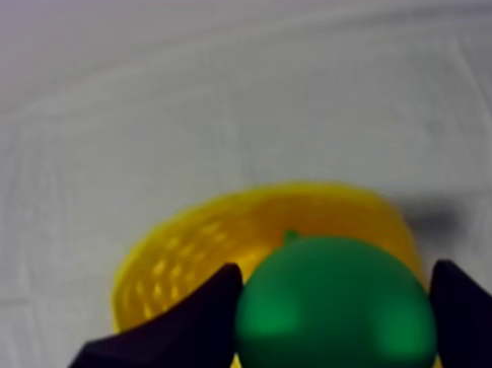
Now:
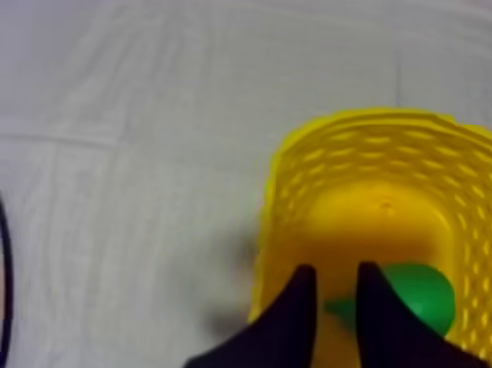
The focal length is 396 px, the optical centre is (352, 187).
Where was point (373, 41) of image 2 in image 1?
[207, 97]
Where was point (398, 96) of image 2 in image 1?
[246, 147]
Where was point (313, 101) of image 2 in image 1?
[168, 188]
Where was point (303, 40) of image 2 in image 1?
[143, 127]
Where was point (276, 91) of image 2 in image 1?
[134, 192]
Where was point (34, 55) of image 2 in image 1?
out of view
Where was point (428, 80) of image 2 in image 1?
[273, 114]
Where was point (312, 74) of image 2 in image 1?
[160, 160]
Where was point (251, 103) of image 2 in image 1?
[117, 214]
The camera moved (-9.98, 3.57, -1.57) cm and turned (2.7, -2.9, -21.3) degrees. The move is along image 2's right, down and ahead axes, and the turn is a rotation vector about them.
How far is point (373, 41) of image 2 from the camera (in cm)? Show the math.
Same point in image 1: (207, 97)
Lens distortion: too large to triangulate
Depth by eye ≈ 36.2 cm
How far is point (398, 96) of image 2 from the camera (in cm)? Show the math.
Same point in image 1: (246, 147)
Lens distortion: small
Without the rotation = (246, 147) rotated by (-2.7, 2.9, 21.3) degrees = (285, 134)
Parallax in x = 285 − 398 = -113 px
Pixels from centre = 285 − 352 = -67 px
Depth = (focal length × move right − pixels from centre × move ahead) / parallax = (396 × (-9.98) − (-67) × (-1.57)) / (-113) = (-3952.08 − 105.19) / (-113) = -4057.27 / (-113) = 35.9 cm
